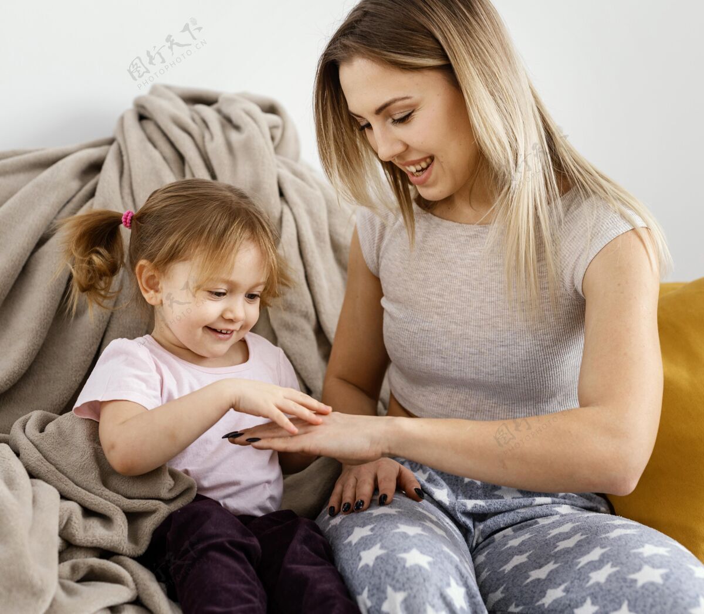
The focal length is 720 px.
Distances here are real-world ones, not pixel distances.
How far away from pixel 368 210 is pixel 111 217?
0.45 metres

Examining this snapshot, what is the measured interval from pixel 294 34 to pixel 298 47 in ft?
0.11

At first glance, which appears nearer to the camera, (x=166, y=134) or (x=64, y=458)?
(x=64, y=458)

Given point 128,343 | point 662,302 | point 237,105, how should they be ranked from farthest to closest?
1. point 237,105
2. point 662,302
3. point 128,343

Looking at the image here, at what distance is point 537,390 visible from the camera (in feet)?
3.68

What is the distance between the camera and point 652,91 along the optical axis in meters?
1.96

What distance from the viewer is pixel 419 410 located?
122 centimetres

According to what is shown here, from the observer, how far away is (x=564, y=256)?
105 cm

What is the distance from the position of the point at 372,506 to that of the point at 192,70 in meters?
1.20

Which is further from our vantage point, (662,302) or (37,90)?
(37,90)

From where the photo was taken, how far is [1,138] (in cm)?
156

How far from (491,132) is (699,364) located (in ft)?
1.74

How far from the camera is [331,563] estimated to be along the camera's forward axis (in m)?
0.95

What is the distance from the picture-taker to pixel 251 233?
3.74 feet

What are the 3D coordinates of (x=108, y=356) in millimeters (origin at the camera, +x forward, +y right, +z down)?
(1097, -373, 76)

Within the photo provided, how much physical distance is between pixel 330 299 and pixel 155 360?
44 centimetres

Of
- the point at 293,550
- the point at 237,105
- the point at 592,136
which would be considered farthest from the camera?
the point at 592,136

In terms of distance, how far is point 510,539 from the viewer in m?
1.01

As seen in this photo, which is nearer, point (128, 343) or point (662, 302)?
point (128, 343)

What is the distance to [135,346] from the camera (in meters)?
1.10

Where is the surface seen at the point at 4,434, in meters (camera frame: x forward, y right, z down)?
(1.10, -0.53, 0.20)

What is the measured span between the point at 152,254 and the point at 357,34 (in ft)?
1.52

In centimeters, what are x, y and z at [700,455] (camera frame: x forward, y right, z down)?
(109, 53, 23)
